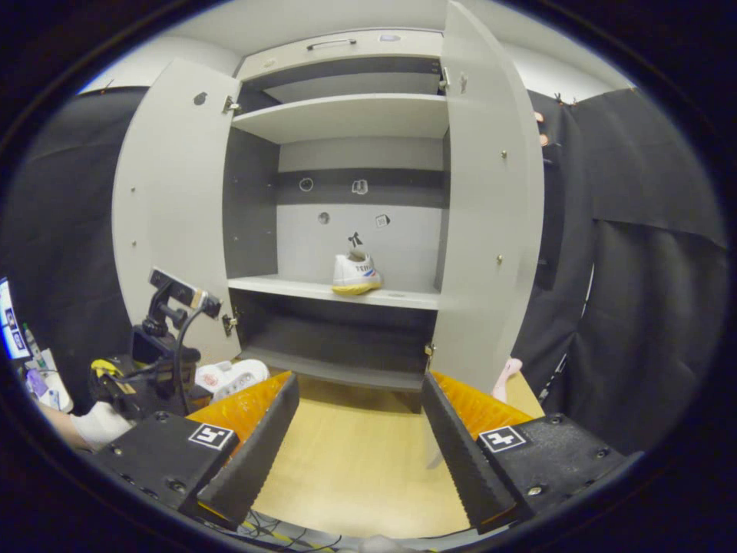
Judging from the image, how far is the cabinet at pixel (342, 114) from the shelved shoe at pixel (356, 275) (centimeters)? 41.8
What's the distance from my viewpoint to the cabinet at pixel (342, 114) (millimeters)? 444
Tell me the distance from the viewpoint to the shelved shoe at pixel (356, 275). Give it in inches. 17.4
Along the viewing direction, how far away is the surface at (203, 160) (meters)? 0.353
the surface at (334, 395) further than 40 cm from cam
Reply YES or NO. YES
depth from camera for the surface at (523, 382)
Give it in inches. 24.7
